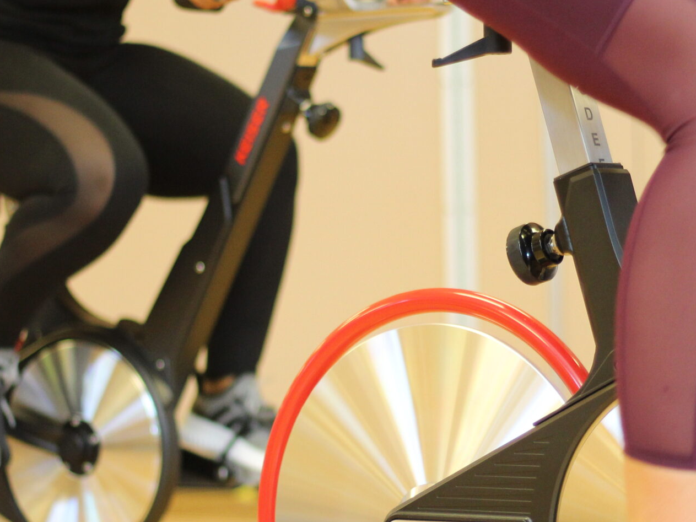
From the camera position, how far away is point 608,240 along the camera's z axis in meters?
2.40

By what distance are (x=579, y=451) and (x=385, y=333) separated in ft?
1.74

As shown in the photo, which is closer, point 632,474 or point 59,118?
point 632,474

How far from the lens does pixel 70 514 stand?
15.0ft

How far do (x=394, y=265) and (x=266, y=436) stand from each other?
4029 mm

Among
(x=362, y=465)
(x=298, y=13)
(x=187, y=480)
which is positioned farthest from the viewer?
(x=187, y=480)

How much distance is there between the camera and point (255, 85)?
8.98 m

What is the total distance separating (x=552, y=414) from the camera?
8.01 feet

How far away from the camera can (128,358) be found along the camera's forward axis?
4.47 m

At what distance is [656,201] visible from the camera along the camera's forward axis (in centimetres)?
201

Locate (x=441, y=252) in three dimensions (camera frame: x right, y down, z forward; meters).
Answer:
(0.25, -0.02, 8.37)

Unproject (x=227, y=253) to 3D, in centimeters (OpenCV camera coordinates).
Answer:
(-17, -1, 438)

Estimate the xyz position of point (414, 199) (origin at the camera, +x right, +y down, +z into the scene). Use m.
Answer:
(0.18, -0.17, 8.49)

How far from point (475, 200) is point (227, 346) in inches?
148

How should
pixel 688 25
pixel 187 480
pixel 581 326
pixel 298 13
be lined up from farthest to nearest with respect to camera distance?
pixel 581 326 > pixel 187 480 > pixel 298 13 > pixel 688 25

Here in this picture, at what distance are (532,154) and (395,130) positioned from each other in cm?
55

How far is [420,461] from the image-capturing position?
2.81 metres

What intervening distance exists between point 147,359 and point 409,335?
1627 mm

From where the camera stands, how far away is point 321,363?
2.98 meters

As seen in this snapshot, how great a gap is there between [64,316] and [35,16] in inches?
21.0

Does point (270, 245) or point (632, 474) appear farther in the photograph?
point (270, 245)

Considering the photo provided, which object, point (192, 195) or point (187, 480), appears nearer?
point (192, 195)

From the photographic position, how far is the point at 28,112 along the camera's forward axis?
13.9 ft
